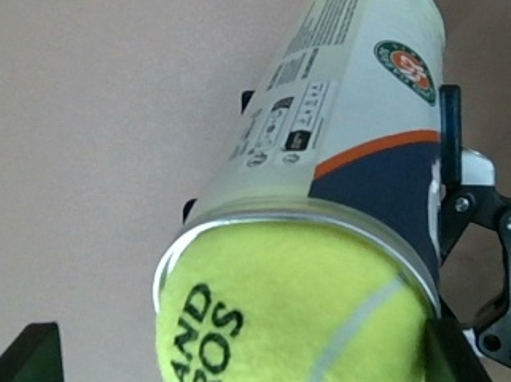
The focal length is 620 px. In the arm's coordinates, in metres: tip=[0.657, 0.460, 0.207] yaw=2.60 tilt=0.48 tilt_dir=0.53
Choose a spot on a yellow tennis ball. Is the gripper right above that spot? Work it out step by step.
Yellow tennis ball: at (290, 325)
Spot straight below the gripper: (245, 330)
Offset right in the picture ~ 0.017 m
Offset up in the picture ~ 0.029 m
Picture right, in the arm's axes = (cos(yaw), sin(yaw)) = (cos(2.60), sin(2.60)) = (-0.857, 0.516)
Picture up, in the arm's axes = (-sin(yaw), cos(yaw)) = (-0.516, -0.857)
Move = offset right * picture right + offset up * picture up = 0.017 * (-0.857, 0.516) + 0.029 * (-0.516, -0.857) = (-0.030, -0.016) m
Goal = tip + move = (0.657, 0.460) + (-0.030, -0.016) = (0.627, 0.444) m
Length of the move = sqrt((-0.030)**2 + (-0.016)**2) = 0.034 m
Lined up (within 0.02 m)? 0.034 >= 0.02, so no
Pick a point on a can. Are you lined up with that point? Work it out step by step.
Can: at (336, 150)
Spot straight below the gripper: (245, 330)
Offset right in the picture ~ 0.019 m
Offset up in the picture ~ 0.044 m
Picture right, in the arm's axes = (cos(yaw), sin(yaw)) = (cos(2.60), sin(2.60)) = (-0.857, 0.516)
Picture up, in the arm's axes = (-sin(yaw), cos(yaw)) = (-0.516, -0.857)
Move = offset right * picture right + offset up * picture up = 0.019 * (-0.857, 0.516) + 0.044 * (-0.516, -0.857) = (-0.039, -0.028) m
Goal = tip + move = (0.657, 0.460) + (-0.039, -0.028) = (0.618, 0.432) m
Length of the move = sqrt((-0.039)**2 + (-0.028)**2) = 0.048 m
Lined up (within 0.02 m)? 0.048 >= 0.02, so no
